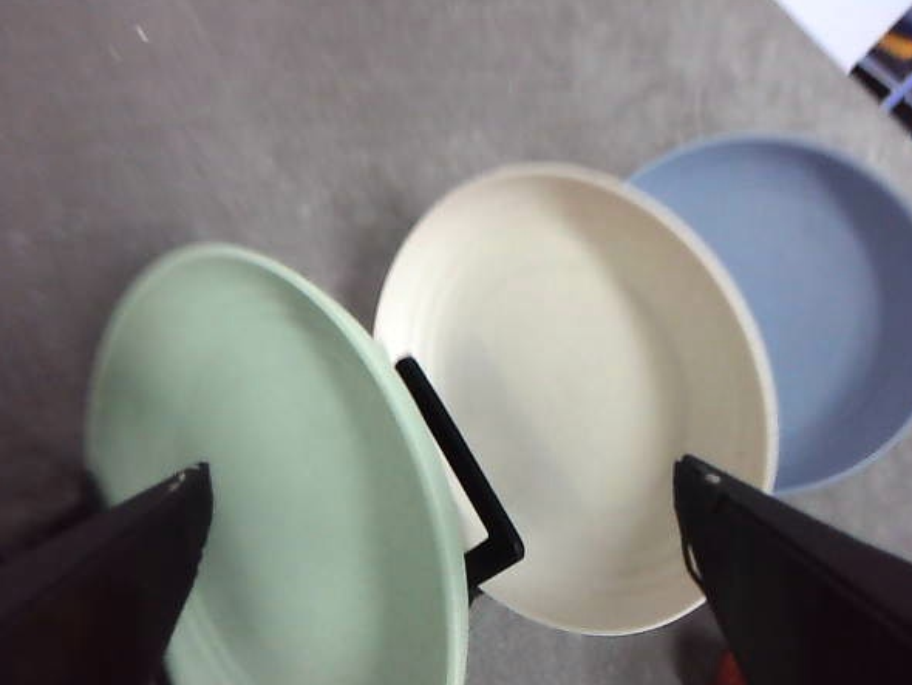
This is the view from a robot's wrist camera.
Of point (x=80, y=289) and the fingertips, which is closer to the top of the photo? point (x=80, y=289)
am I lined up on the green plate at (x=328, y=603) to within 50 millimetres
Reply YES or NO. NO
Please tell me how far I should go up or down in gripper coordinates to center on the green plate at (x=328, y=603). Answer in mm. down 95
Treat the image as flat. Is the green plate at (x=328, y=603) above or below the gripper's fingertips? below
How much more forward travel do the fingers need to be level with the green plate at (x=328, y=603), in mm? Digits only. 77
